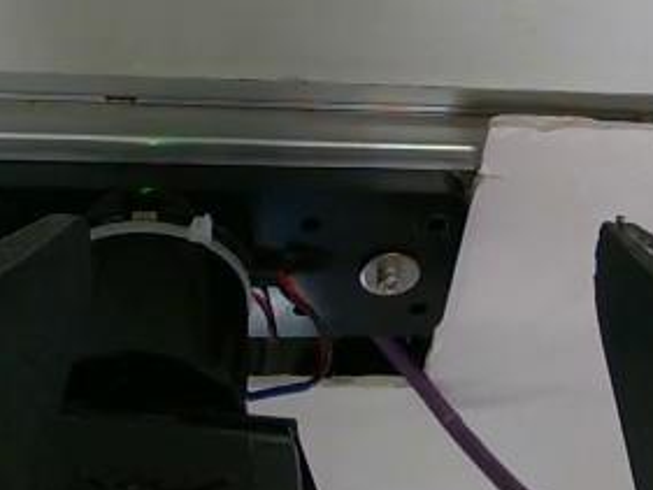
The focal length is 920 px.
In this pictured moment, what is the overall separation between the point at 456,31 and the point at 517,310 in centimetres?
12.0

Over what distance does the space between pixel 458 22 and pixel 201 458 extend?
0.436ft

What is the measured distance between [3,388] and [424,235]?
193 millimetres

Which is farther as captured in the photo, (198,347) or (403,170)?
(403,170)

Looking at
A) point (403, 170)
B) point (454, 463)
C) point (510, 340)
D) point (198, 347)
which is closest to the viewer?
point (198, 347)

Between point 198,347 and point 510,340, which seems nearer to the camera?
point 198,347

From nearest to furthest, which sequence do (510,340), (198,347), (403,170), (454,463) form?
1. (198,347)
2. (403,170)
3. (510,340)
4. (454,463)

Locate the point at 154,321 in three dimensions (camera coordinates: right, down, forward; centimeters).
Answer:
(-4.5, 1.9, 24.6)

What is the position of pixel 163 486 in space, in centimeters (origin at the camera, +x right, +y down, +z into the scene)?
(-3.2, 4.8, 19.1)

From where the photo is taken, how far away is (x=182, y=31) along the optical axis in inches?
9.62

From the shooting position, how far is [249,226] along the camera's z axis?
11.38 inches

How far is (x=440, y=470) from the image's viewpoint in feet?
1.327

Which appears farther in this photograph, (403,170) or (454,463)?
(454,463)

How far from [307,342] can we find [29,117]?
5.22 inches

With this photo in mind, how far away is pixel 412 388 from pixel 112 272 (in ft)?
0.485

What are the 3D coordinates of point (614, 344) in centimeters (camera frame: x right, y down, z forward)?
(4.3, 1.5, 13.8)

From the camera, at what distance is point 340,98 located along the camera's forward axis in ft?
0.872

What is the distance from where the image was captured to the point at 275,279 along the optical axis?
1.010ft

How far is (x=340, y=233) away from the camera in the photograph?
0.295 metres

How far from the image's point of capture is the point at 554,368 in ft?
1.168

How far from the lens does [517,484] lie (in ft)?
1.007

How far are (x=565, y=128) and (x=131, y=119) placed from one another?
129 mm

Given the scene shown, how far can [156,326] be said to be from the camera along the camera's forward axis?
245mm
